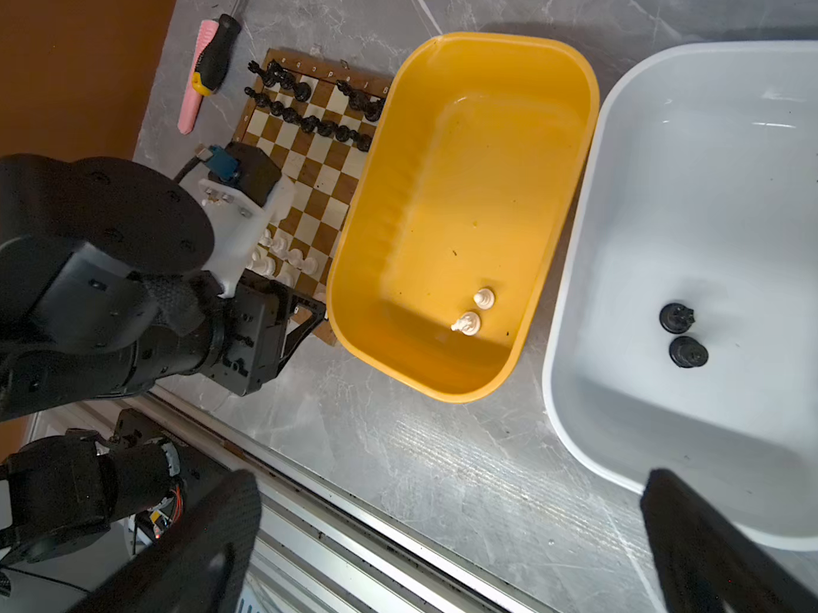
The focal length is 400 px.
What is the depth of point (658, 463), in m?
0.251
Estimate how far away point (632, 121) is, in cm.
28.1
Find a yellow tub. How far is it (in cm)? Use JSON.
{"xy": [484, 136], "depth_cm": 35.1}
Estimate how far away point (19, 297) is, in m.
0.141
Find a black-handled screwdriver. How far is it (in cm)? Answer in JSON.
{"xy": [209, 72], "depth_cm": 49.4}
